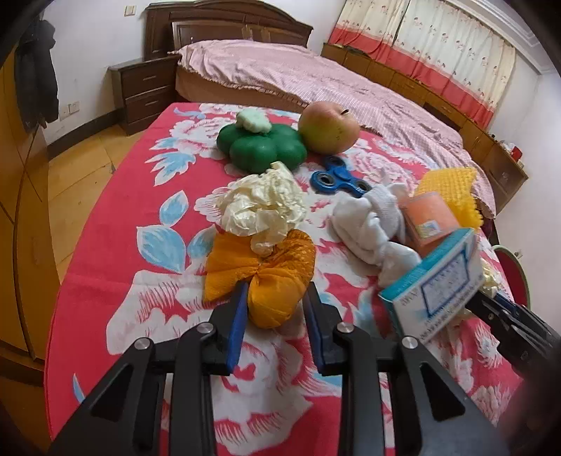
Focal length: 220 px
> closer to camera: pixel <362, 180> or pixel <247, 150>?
Pixel <247, 150>
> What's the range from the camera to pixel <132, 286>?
11.4 cm
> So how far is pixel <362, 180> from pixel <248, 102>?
88.0 cm
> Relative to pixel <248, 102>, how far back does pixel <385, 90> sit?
57.0 cm
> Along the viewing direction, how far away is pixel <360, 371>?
5.4 cm
